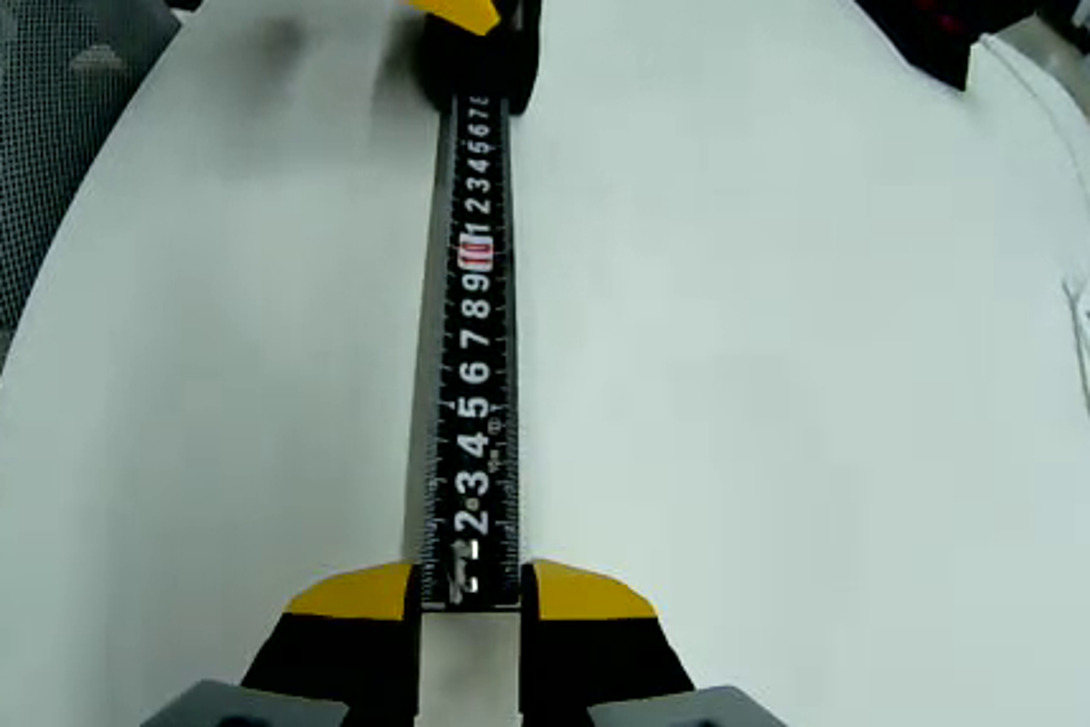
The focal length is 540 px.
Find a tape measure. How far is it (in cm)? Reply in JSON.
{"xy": [473, 486], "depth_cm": 12.0}
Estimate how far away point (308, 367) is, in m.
0.161
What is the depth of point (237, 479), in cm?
14.2
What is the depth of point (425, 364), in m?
0.163
